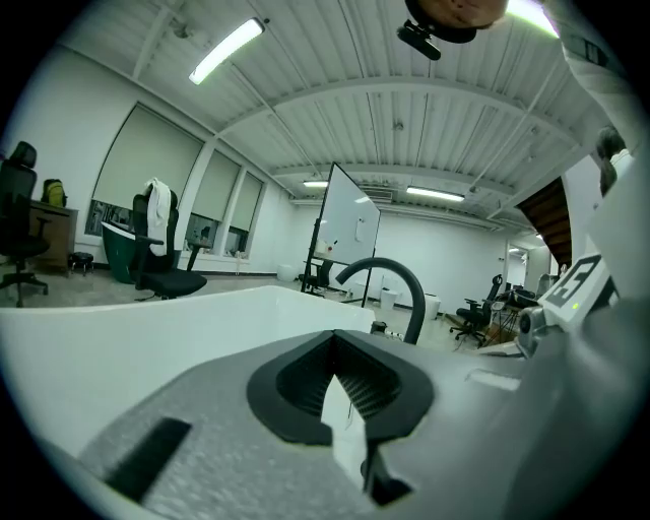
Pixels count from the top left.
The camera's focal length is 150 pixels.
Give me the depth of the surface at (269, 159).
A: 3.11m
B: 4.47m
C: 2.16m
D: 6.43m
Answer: A
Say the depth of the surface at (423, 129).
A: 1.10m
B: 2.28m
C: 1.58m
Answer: C
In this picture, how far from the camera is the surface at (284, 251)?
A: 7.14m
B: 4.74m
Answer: B
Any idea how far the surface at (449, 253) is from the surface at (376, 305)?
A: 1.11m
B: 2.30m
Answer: B
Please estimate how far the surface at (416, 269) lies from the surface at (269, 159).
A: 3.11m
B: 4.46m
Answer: B
